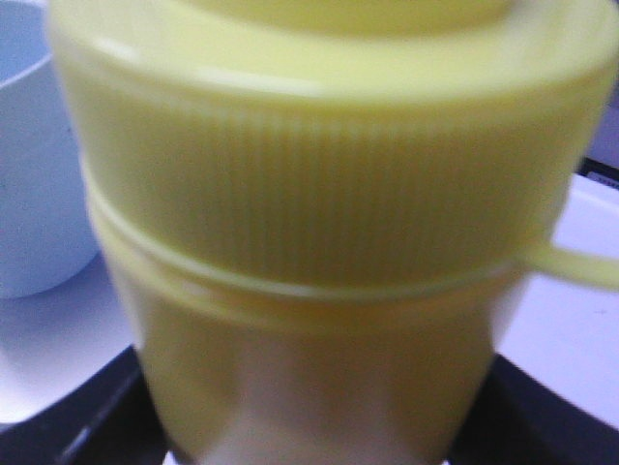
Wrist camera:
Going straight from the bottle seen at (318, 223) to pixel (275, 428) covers 2.9 cm.
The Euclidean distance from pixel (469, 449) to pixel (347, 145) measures 4.4 cm.
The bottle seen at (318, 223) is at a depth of 6.3 cm.
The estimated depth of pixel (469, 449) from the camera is 6.5 cm.
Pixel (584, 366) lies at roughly 20.1 cm from the camera.
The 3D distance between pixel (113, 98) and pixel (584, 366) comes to 20.6 cm.
